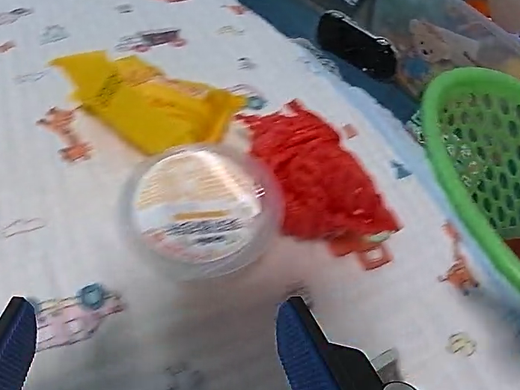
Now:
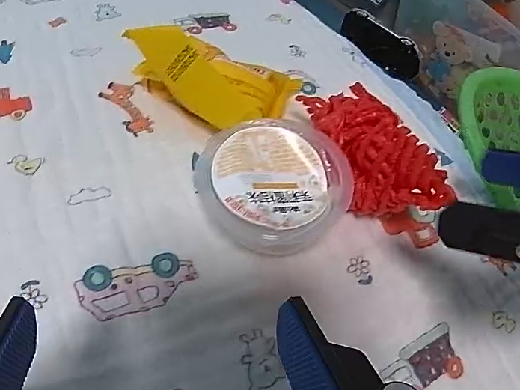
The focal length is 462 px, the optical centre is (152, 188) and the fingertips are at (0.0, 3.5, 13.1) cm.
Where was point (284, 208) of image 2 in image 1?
[208, 239]
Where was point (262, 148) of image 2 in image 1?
[188, 176]
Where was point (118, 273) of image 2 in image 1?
[46, 306]
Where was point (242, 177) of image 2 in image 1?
[164, 208]
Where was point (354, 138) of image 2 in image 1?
[287, 160]
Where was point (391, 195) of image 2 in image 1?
[327, 219]
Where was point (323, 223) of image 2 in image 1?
[249, 252]
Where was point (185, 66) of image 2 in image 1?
[113, 93]
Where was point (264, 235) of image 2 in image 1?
[184, 268]
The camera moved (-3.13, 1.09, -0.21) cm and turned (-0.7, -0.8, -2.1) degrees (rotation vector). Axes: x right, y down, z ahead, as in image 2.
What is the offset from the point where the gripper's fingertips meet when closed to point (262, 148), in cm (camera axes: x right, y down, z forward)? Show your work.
In image 1: (188, 176)
Lens distortion: small
Without the rotation = (188, 176) rotated by (0.7, 0.8, 2.1) degrees = (195, 172)
Shift in x = 195 - 262 = -67 px
Pixels from centre = 195 - 152 = 43 px
Depth = (focal length * move right - pixels from centre * move ahead) / shift = (462 * (-3.13) - 43 * (-0.21)) / (-67) = (-1446.06 - (-9.03)) / (-67) = -1437.03 / (-67) = 21.4 cm
Right of the camera = (x - centre x) * depth / focal length = (262 - 152) * 21.4 / 462 = 5.1 cm
Down from the camera = (y - centre y) * depth / focal length = (148 - 188) * 21.4 / 462 = -1.9 cm
Offset = (right, down, depth) - fingertips = (5.1, -1.9, 21.4) - (0.0, 3.5, 13.1) = (5.1, -5.4, 8.3) cm
Would closing now pinch that exact spot? no
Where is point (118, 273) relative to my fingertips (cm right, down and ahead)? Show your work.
In image 1: (46, 306)
Lens distortion: small
Without the rotation = (46, 306) rotated by (0.7, 0.8, 2.1) degrees = (49, 296)
Shift in x = 49 - 118 = -69 px
Pixels from centre = 49 - 152 = -103 px
Depth = (focal length * move right - pixels from centre * move ahead) / shift = (462 * (-3.13) - (-103) * (-0.21)) / (-69) = (-1446.06 - 21.63) / (-69) = -1467.69 / (-69) = 21.3 cm
Right of the camera = (x - centre x) * depth / focal length = (118 - 152) * 21.3 / 462 = -1.6 cm
Down from the camera = (y - centre y) * depth / focal length = (273 - 188) * 21.3 / 462 = 3.9 cm
Offset = (right, down, depth) - fingertips = (-1.6, 3.9, 21.3) - (0.0, 3.5, 13.1) = (-1.6, 0.4, 8.2) cm
Would closing now pinch that exact spot? no
